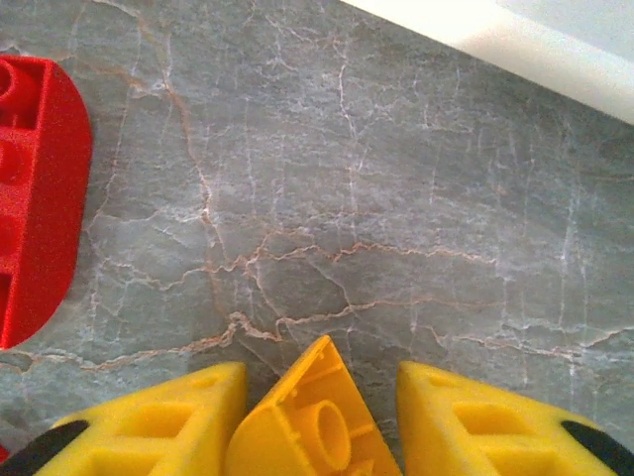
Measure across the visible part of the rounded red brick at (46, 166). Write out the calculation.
Actual size ≈ 6.0 cm
Endpoints: (46, 59), (46, 322)
Size in pixels = 322 − 59 = 263 px
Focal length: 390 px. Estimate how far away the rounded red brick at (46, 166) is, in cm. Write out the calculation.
Depth = focal length × actual size ÷ size in pixels = 390 × 6.0 ÷ 263 = 8.9 cm
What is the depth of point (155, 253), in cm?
10.1
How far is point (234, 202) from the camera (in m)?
0.10
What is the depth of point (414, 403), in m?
0.08
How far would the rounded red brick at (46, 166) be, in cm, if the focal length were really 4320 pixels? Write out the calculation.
Depth = focal length × actual size ÷ size in pixels = 4320 × 6.0 ÷ 263 = 98.6 cm
